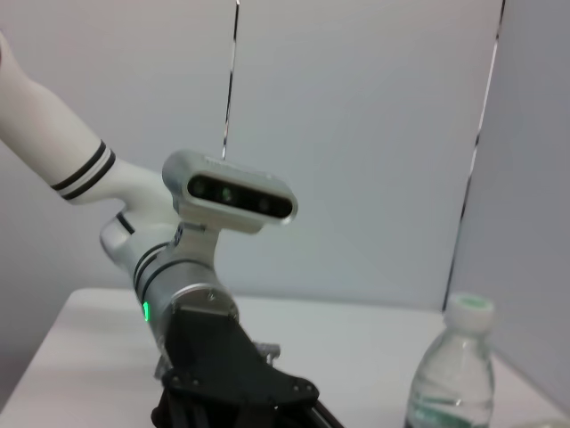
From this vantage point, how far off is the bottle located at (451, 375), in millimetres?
That's 385 millimetres.

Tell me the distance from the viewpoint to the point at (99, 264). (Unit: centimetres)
Its depth is about 81.5 centimetres.

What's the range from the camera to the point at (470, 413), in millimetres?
I'd say 379 millimetres.

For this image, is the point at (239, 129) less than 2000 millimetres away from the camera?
Yes.

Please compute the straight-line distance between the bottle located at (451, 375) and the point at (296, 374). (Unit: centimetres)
Close to 27.4 centimetres.

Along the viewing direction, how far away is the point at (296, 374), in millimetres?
I'd say 627 millimetres.

